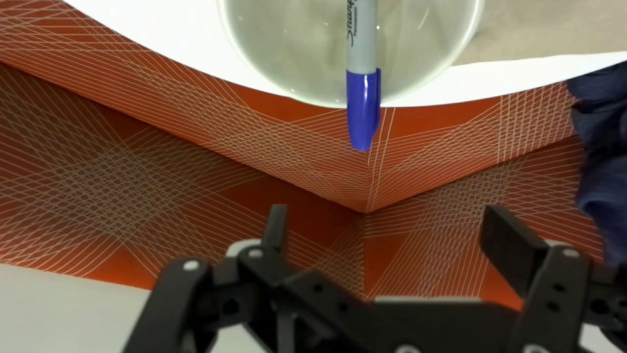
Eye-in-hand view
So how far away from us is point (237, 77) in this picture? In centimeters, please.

Around 28.3 cm

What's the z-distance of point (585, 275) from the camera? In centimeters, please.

Around 10.1 cm

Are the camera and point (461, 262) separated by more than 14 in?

Yes

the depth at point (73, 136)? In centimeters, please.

Around 67.4 cm

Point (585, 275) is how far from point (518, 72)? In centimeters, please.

Around 23.1 cm

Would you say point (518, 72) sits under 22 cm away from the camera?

No

